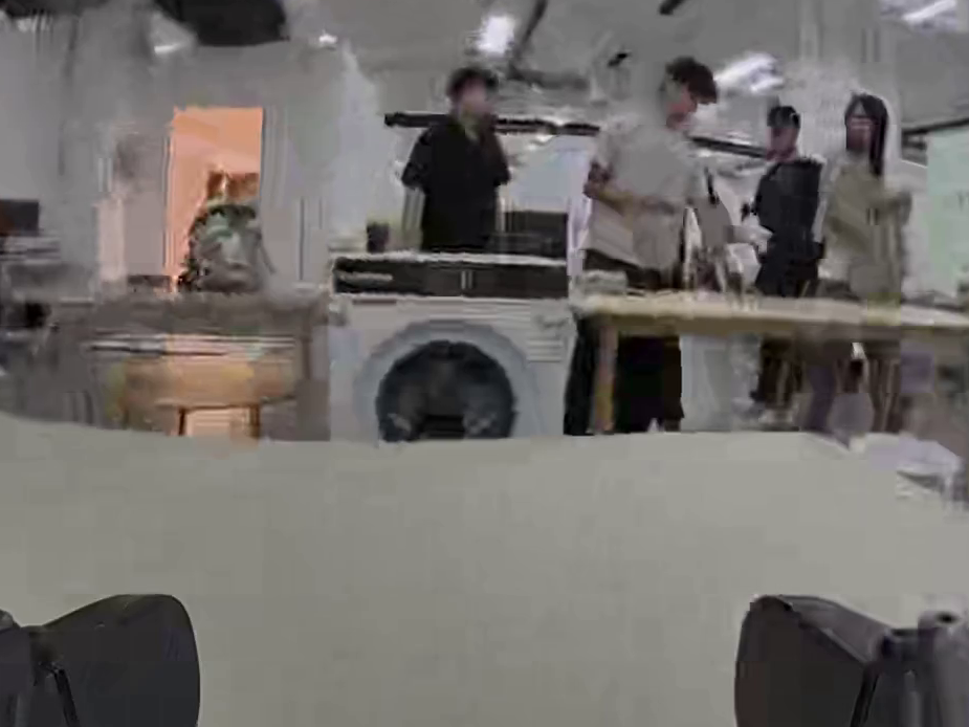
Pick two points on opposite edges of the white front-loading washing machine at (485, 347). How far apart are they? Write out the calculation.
Actual size: about 58.3 cm
Endpoints: (330, 347), (570, 347)
Size in the image = 570 - 330 = 240 px
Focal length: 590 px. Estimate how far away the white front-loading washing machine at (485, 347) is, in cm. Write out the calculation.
Depth = focal length * actual size / size in the image = 590 * 58.3 / 240 = 143.3 cm
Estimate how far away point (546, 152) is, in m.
8.178
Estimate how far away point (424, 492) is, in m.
0.733
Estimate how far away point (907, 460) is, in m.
1.166
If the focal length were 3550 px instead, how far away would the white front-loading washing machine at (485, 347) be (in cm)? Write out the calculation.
Depth = focal length * actual size / size in the image = 3550 * 58.3 / 240 = 862.4 cm
